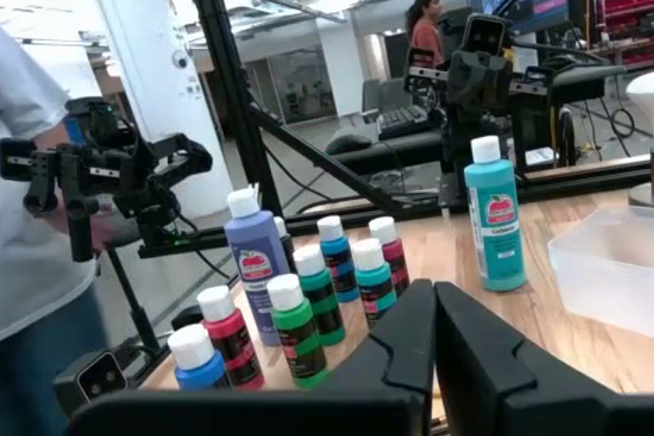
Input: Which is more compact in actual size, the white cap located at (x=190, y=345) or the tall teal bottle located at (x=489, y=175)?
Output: The white cap
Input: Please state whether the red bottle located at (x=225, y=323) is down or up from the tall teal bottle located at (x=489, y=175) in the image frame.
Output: Down
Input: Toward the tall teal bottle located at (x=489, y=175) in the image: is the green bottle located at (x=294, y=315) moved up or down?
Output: Up
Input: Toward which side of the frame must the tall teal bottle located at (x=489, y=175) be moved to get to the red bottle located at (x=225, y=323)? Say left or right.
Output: Left
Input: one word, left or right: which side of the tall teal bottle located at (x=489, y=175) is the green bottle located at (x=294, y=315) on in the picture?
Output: Left
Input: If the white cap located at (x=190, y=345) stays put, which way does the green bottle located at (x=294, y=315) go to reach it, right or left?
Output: Left
